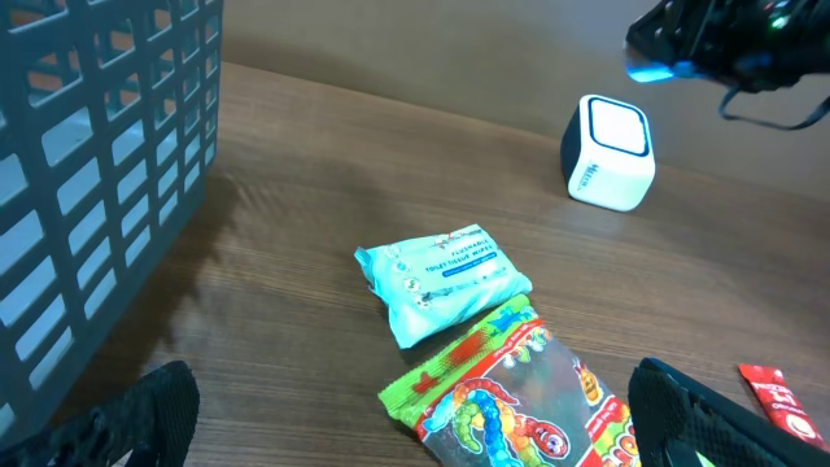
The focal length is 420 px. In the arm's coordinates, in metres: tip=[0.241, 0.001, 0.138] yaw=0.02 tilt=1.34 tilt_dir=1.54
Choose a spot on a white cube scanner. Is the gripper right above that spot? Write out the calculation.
White cube scanner: pixel (610, 155)
Spot straight below the gripper: below the image
Offset right in the image: about 0.240 m
Offset up in the image: about 0.363 m
Image right, in the arm's axes = (cos(yaw), sin(yaw)) = (cos(0.02), sin(0.02)) = (1.000, 0.020)
Image up, in the arm's axes = (-sin(yaw), cos(yaw)) = (-0.020, 1.000)
Move = offset right * image right + offset up * image up = 0.240 * (1.000, 0.020) + 0.363 * (-0.020, 1.000) = (0.233, 0.368) m
Goal = tip + move = (0.241, 0.001) + (0.233, 0.368) = (0.474, 0.369) m
Length of the move = sqrt(0.233^2 + 0.368^2) = 0.436 m
Lined up (within 0.02 m)? 0.436 >= 0.02, so no
